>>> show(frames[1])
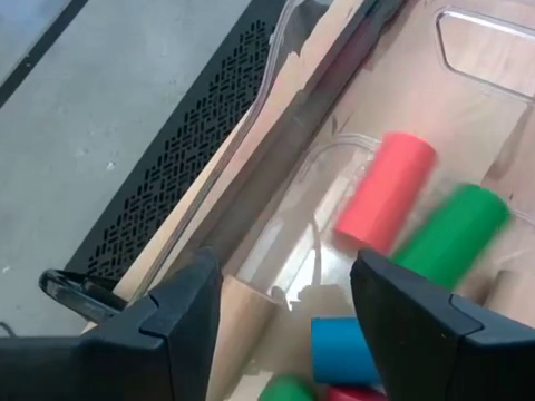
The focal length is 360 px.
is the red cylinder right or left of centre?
right
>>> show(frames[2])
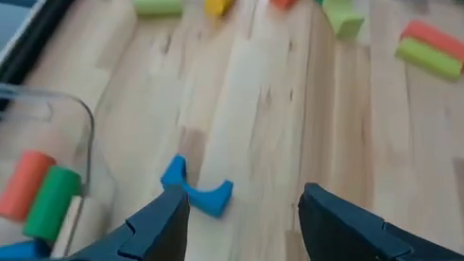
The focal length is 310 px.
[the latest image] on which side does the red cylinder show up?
left
